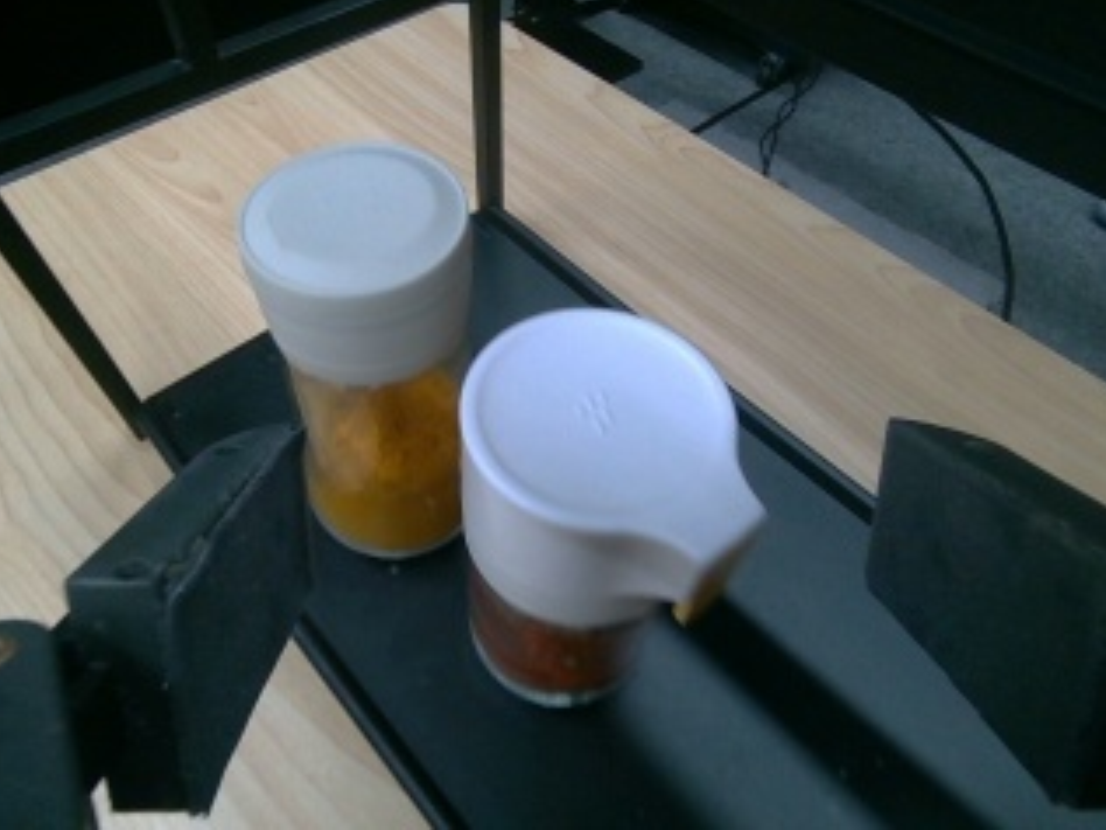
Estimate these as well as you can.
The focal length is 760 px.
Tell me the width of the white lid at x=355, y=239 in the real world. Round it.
Around 5 cm across.
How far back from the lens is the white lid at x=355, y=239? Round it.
18 cm from the camera.
